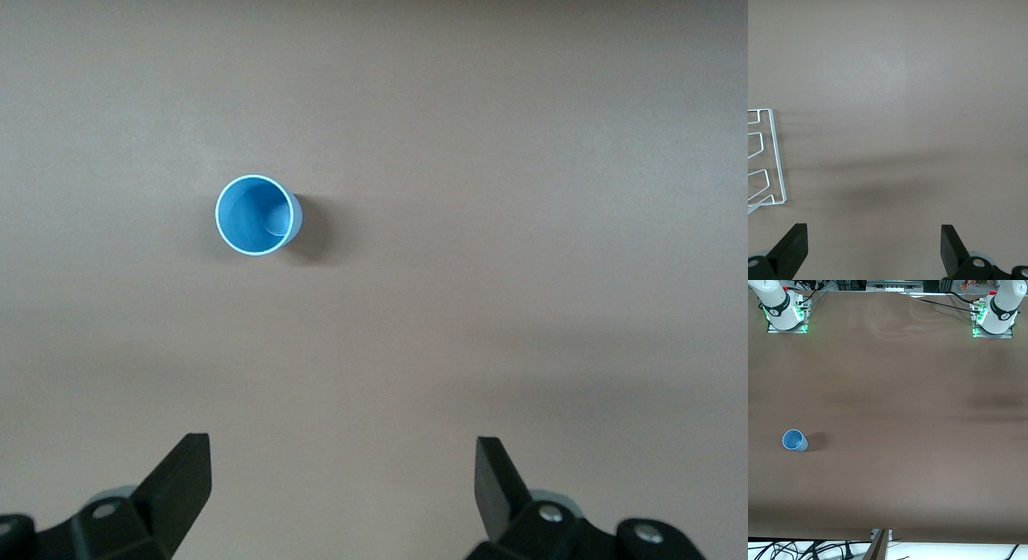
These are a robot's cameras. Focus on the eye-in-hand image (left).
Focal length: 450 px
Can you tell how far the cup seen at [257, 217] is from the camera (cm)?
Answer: 54.0 cm
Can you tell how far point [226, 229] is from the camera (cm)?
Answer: 45.8 cm
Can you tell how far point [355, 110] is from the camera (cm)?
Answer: 52.9 cm
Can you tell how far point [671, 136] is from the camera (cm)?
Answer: 51.9 cm
